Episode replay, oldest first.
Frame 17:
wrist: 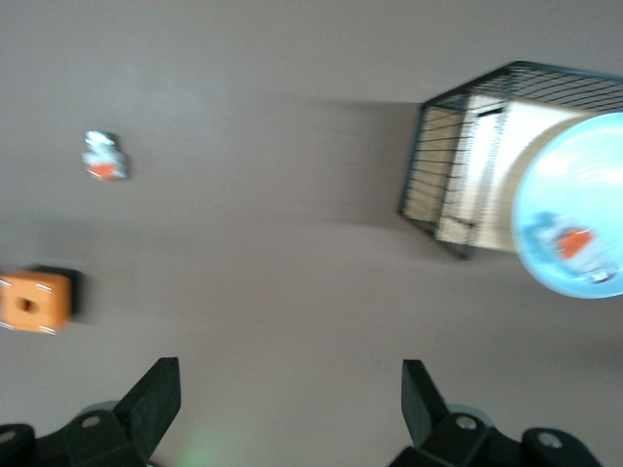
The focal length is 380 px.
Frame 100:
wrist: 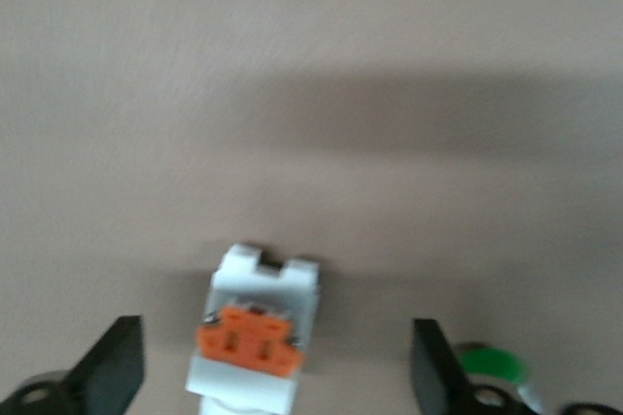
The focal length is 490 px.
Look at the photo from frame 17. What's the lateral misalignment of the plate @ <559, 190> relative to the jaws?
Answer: right by 26.0 cm
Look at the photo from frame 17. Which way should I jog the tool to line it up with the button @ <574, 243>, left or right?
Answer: right
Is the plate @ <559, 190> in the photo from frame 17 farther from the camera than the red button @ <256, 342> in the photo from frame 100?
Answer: yep
